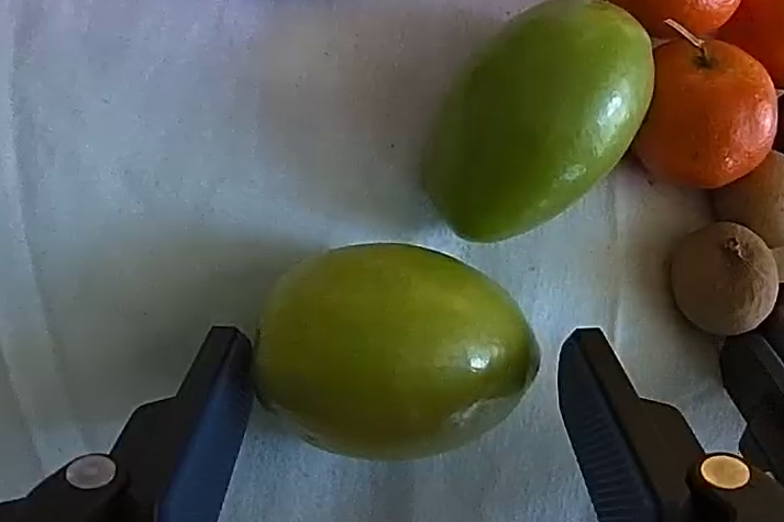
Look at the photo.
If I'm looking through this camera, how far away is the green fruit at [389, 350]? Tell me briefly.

The distance from the camera to the green fruit at [389, 350] is 10.0 cm.

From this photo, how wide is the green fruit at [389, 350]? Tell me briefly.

In reality, the green fruit at [389, 350] is 4.7 cm wide.

